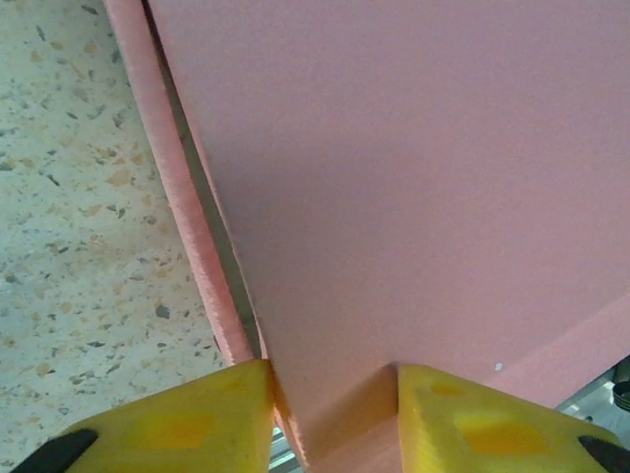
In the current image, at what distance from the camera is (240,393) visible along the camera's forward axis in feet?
0.251

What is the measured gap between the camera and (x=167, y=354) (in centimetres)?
13.6

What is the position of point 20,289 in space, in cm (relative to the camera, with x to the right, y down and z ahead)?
(-7.1, 1.3, 11.1)

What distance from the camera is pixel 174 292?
0.129 m

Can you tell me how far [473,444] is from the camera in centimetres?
6.9

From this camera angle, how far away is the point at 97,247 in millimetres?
114

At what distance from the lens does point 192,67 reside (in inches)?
3.09

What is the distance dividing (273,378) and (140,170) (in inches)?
2.35

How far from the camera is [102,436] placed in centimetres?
6.4

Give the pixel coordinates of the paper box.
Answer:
[422,152]

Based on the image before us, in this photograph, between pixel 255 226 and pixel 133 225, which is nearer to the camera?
pixel 255 226

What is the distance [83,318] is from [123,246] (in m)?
0.022

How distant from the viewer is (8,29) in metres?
0.089

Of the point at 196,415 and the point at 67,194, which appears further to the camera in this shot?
the point at 67,194

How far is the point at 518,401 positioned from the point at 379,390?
0.037 meters

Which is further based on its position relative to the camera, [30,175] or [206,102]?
[30,175]

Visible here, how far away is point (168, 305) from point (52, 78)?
0.065m

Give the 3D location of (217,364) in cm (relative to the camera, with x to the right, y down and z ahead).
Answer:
(-3.1, 4.1, 14.6)
